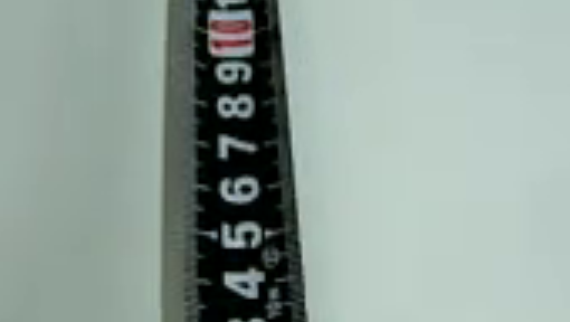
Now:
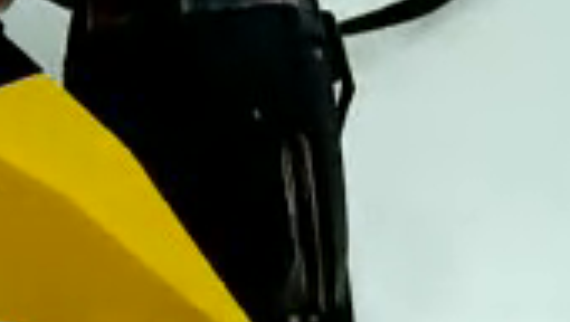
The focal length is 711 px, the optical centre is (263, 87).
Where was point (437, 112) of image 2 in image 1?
out of view
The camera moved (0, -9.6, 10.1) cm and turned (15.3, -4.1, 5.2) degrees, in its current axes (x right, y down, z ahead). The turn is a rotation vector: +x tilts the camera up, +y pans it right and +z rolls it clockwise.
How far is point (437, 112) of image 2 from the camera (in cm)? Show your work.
Match in image 1: out of view, so can't triangulate
Depth ≈ 21.3 cm
